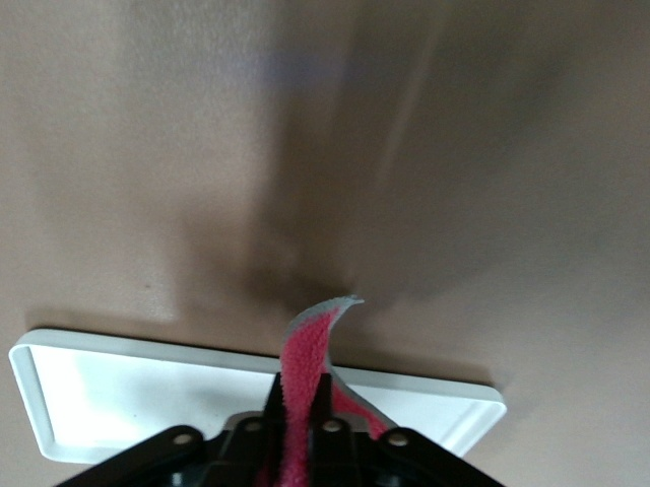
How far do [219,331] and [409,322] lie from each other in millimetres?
87

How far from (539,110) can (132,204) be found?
0.456 ft

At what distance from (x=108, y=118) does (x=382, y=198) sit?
92mm

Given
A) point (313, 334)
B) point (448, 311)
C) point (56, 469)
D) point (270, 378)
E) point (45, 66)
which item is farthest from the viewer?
point (56, 469)

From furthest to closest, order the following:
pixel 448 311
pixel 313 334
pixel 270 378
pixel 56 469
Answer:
pixel 56 469 → pixel 270 378 → pixel 448 311 → pixel 313 334

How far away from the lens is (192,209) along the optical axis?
140 millimetres

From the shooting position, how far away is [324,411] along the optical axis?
12.9 centimetres

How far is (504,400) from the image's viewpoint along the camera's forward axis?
8.89 inches

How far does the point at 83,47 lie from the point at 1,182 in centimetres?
5.8

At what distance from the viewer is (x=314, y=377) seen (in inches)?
5.53

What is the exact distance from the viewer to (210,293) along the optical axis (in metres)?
0.165

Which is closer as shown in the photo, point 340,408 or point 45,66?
point 45,66

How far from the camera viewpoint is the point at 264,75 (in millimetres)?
114

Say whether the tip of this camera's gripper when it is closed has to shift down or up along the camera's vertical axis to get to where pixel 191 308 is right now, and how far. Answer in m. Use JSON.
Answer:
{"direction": "up", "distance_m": 0.036}

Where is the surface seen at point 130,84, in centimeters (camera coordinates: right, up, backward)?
(-5.8, 4.8, -11.4)

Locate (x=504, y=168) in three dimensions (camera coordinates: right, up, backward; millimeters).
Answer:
(61, 27, -135)

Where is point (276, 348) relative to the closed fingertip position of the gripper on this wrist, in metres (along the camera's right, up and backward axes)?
(-0.014, 0.014, -0.024)

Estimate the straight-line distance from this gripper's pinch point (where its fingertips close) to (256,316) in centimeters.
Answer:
4.0

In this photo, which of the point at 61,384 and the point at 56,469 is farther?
the point at 56,469

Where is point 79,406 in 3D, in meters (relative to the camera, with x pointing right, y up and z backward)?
(-0.132, -0.084, -0.207)

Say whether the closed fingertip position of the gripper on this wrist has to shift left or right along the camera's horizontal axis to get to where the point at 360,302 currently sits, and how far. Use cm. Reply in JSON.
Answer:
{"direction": "right", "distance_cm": 2.4}

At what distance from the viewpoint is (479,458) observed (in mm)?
269

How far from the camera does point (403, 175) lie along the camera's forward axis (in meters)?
0.135

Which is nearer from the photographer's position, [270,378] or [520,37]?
[520,37]

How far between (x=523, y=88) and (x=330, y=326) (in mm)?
105

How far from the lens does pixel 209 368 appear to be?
0.182 metres

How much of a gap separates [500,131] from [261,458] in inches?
4.72
